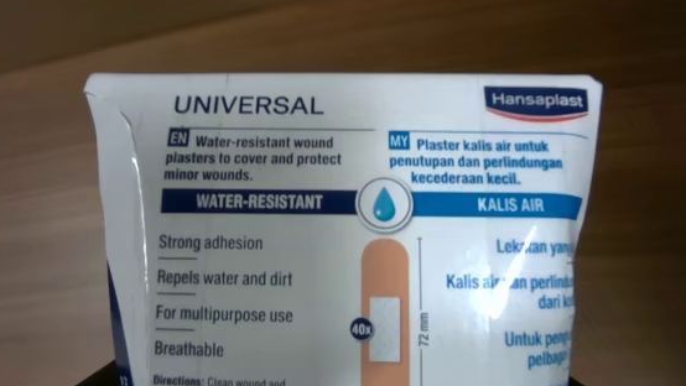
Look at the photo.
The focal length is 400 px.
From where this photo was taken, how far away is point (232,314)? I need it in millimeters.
Around 61 mm.
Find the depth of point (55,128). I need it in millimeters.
Approximately 393 mm.
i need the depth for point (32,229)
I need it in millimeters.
376 mm or so.
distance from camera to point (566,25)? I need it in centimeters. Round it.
It's about 31 cm away.
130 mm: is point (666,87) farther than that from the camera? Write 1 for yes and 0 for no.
1
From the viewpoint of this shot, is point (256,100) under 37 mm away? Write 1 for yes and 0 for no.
0
